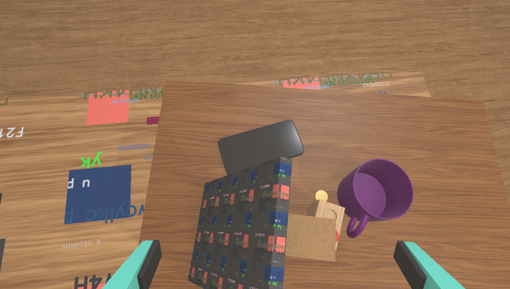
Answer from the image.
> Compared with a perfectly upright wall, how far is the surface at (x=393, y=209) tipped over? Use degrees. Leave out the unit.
2
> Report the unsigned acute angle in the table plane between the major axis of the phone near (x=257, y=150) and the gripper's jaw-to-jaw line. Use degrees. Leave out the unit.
18
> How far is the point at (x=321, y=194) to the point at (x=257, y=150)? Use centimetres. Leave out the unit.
13.9
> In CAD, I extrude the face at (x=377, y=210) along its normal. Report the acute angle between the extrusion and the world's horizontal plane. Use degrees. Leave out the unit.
90
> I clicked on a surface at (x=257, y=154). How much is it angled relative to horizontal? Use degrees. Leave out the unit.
0
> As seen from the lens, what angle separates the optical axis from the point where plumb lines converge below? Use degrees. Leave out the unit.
20
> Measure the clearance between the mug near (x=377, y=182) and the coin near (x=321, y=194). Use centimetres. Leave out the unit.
1.8
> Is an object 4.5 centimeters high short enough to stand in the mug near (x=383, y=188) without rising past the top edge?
yes
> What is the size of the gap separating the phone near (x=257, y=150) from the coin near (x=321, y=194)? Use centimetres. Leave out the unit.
7.2
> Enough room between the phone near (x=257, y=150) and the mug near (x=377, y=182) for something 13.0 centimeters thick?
no
